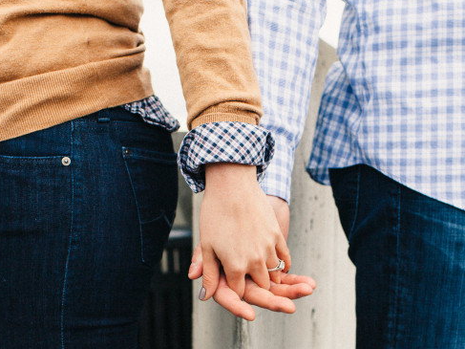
how long is the stitched pocket at column 153, row 196
[A] 6.8 cm [B] 14.0 cm [C] 29.0 cm
-> B
Sanity check: how long is the shirt cuff at column 223, row 149 really?
[A] 20.0 cm [B] 10.6 cm
-> B
